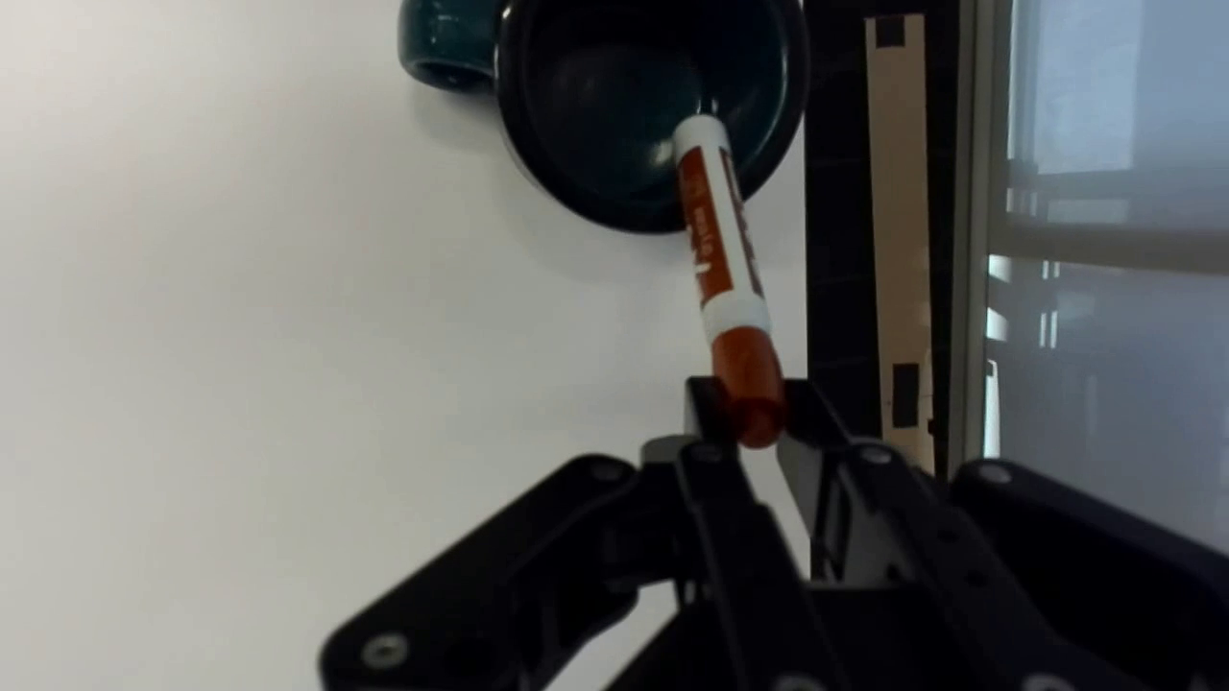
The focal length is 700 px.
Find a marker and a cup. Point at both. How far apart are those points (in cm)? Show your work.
Marker: at (727, 276), depth ≈ 18.9 cm
Cup: at (599, 68), depth ≈ 27.5 cm
Difference across the image ≈ 9.7 cm
Depth difference = 27.5 - 18.9 = 8.6 cm
Straight-line distance = √(difference across the image² + depth difference²) = √(9.7² + 8.6²) = 13.0 cm
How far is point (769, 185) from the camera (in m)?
0.327
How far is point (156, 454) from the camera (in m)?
0.295
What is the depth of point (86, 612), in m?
0.303
